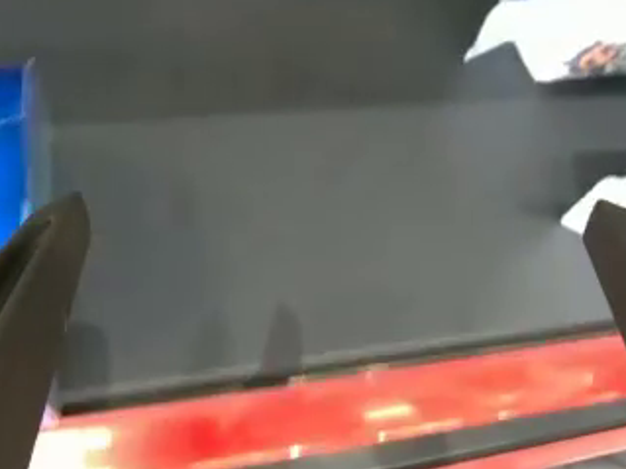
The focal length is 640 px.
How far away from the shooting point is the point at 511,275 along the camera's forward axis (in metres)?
0.31

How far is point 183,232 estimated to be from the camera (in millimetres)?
298

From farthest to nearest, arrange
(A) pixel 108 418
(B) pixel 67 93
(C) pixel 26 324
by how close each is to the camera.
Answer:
(B) pixel 67 93 → (A) pixel 108 418 → (C) pixel 26 324

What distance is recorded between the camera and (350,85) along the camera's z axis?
36.0 cm

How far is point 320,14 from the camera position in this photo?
386 mm

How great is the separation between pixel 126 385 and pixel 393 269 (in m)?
0.13

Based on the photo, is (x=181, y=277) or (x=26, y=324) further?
(x=181, y=277)

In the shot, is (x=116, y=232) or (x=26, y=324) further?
(x=116, y=232)

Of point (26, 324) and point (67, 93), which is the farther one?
point (67, 93)

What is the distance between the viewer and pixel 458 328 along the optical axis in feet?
0.96

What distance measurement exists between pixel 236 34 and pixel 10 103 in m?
0.15

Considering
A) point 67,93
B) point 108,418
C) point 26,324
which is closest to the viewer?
point 26,324

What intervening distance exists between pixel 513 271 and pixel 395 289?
0.06 metres

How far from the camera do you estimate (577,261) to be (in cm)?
32.1

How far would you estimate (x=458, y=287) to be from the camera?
0.30 m

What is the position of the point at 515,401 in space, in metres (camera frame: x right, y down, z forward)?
(0.094, 0.079, 0.306)

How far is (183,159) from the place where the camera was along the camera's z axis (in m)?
0.32

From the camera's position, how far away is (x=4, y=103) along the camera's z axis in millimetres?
257

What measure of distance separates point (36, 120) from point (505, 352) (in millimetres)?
230

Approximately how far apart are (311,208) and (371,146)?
0.172 feet

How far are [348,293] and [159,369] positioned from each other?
90 mm

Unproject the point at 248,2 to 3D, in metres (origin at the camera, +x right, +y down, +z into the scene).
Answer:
(-0.039, -0.136, 0.384)

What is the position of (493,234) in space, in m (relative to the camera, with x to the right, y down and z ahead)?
(0.088, 0.001, 0.323)
